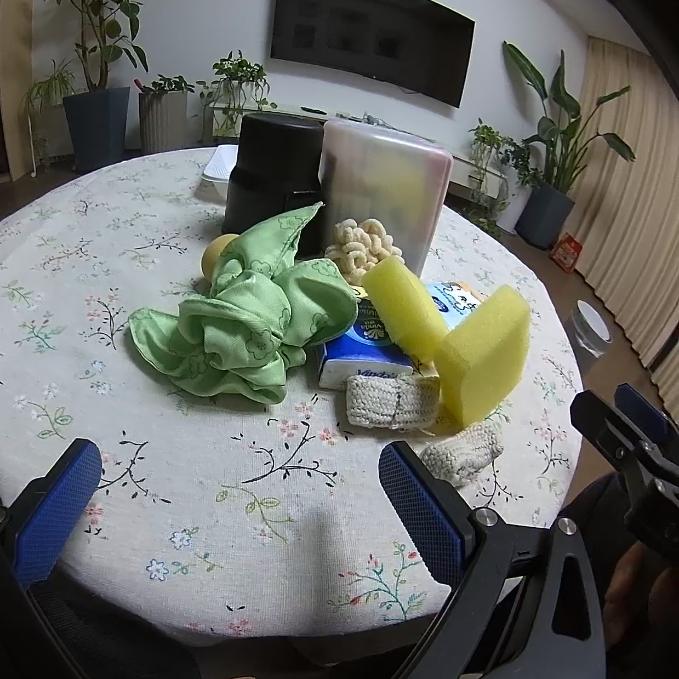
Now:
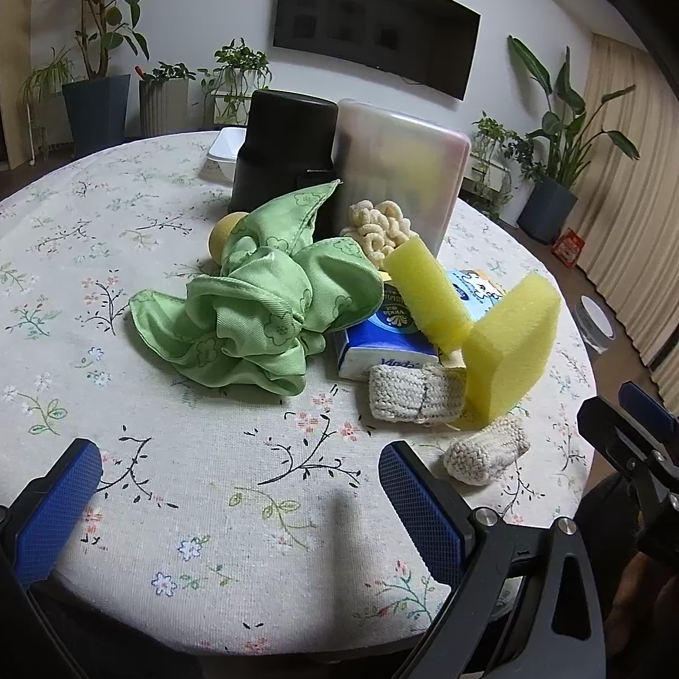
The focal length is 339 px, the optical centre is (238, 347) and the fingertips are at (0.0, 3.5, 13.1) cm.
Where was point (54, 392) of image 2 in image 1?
[60, 401]
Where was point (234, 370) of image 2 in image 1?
[222, 381]
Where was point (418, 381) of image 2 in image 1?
[392, 390]
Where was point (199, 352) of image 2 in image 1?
[191, 365]
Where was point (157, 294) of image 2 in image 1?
[154, 312]
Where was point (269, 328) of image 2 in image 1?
[250, 344]
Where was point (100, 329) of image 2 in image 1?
[102, 344]
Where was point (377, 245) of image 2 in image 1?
[360, 262]
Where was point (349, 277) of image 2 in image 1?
[326, 295]
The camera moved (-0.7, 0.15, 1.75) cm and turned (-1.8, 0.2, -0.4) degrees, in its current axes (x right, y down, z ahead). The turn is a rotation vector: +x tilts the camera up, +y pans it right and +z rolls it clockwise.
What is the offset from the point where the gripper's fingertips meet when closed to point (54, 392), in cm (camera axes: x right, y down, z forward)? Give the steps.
In image 1: (60, 401)
Lens distortion: too large to triangulate
Estimated depth ≈ 14.7 cm
Right of the camera ≈ -8.9 cm
Down from the camera ≈ 2.2 cm
From the fingertips = (right, down, depth) - fingertips = (-8.9, 2.2, 14.7) - (0.0, 3.5, 13.1) = (-8.9, -1.3, 1.6) cm
Between the fingers? no
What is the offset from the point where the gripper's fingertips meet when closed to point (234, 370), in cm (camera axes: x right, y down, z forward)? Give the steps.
In image 1: (222, 381)
Lens distortion: too large to triangulate
Estimated depth ≈ 14.5 cm
Right of the camera = (x - centre x) · depth / focal length = (234 - 238) · 14.5 / 339 = -0.2 cm
Down from the camera = (y - centre y) · depth / focal length = (370 - 347) · 14.5 / 339 = 1.0 cm
From the fingertips = (right, down, depth) - fingertips = (-0.2, 1.0, 14.5) - (0.0, 3.5, 13.1) = (-0.2, -2.5, 1.4) cm
Between the fingers? no
